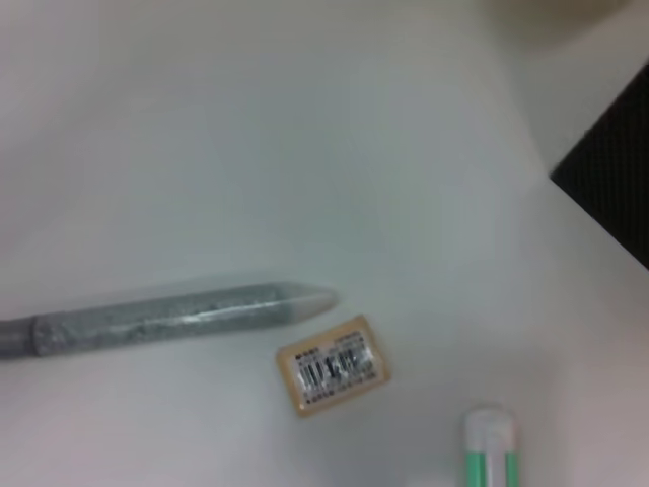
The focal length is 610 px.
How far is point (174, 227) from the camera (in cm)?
21.8
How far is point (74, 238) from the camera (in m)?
0.218
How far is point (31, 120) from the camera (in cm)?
23.0
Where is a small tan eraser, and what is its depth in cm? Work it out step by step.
Pixel: (330, 367)
Opposite edges: (286, 385), (376, 347)
Apparent size = √((376 - 286)² + (385 - 347)²) = 98 px
True size ≈ 3.1 cm
Distance = focal length · true size / apparent size = 610 · 3.1 / 98 = 19.3 cm
